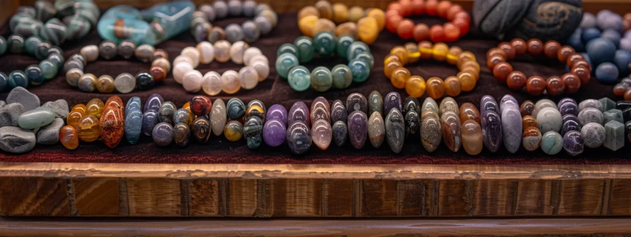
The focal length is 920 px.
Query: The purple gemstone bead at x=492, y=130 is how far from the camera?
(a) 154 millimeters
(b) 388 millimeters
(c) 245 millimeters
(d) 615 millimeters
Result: (d) 615 millimeters
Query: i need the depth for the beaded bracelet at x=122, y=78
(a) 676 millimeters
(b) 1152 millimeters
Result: (a) 676 millimeters
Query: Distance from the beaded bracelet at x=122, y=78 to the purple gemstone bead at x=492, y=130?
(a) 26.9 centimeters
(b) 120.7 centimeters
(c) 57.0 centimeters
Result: (a) 26.9 centimeters
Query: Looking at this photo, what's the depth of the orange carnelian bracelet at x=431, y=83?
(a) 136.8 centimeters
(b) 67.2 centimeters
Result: (b) 67.2 centimeters
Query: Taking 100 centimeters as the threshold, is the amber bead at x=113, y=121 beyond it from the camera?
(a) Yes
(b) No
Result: (b) No
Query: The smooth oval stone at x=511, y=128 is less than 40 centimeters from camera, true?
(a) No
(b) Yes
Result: (a) No
